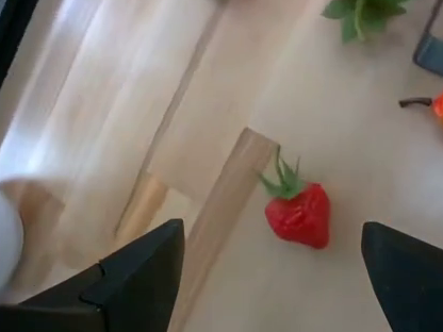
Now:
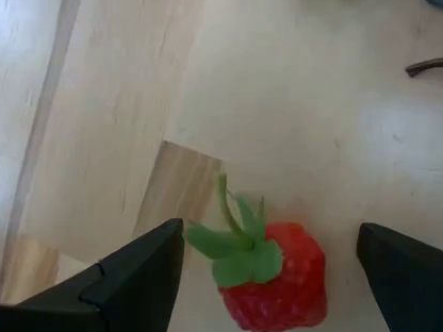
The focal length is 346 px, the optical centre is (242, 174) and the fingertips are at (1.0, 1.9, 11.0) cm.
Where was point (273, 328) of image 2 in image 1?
[293, 238]
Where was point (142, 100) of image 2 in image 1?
[234, 105]
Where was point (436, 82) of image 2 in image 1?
[416, 112]
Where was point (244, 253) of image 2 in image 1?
[282, 192]
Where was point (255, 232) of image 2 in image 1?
[291, 182]
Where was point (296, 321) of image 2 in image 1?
[309, 240]
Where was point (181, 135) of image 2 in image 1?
[257, 125]
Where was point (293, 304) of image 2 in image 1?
[308, 228]
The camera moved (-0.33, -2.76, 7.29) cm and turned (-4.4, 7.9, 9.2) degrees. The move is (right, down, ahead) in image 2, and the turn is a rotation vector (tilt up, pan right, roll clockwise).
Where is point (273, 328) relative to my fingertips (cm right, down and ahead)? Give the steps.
Match in image 1: (293, 238)
Lens distortion: small
Corrected for the turn = (293, 238) rotated by (4.4, -7.9, -9.2) degrees = (252, 205)
Disparity in y = 205 - 328 = -123 px
Pixels from centre = 205 - 174 = 31 px
Depth = (focal length * move down - pixels from centre * move ahead) / disparity = (346 * (-2.76) - 31 * 7.29) / (-123) = (-954.96 - 225.99) / (-123) = -1180.95 / (-123) = 9.6 cm
Right of the camera = (x - centre x) * depth / focal length = (273 - 242) * 9.6 / 346 = 0.9 cm
Down from the camera = (y - centre y) * depth / focal length = (328 - 174) * 9.6 / 346 = 4.3 cm
Offset = (right, down, depth) - fingertips = (0.9, 4.3, 9.6) - (1.0, 1.9, 11.0) = (-0.1, 2.4, -1.4) cm
Would closing now pinch that exact spot? maybe
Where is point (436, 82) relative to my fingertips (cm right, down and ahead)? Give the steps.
Match in image 1: (416, 112)
Lens distortion: small
Corrected for the turn = (416, 112) rotated by (4.4, -7.9, -9.2) degrees = (349, 66)
Disparity in x = 349 - 436 = -87 px
Pixels from centre = 349 - 242 = 107 px
Depth = (focal length * move right - pixels from centre * move ahead) / disparity = (346 * (-0.33) - 107 * 7.29) / (-87) = (-114.18 - 780.03) / (-87) = -894.21 / (-87) = 10.3 cm
Right of the camera = (x - centre x) * depth / focal length = (436 - 242) * 10.3 / 346 = 5.8 cm
Down from the camera = (y - centre y) * depth / focal length = (82 - 174) * 10.3 / 346 = -2.7 cm
Offset = (right, down, depth) - fingertips = (5.8, -2.7, 10.3) - (1.0, 1.9, 11.0) = (4.8, -4.6, -0.7) cm
Would closing now pinch that exact spot? no
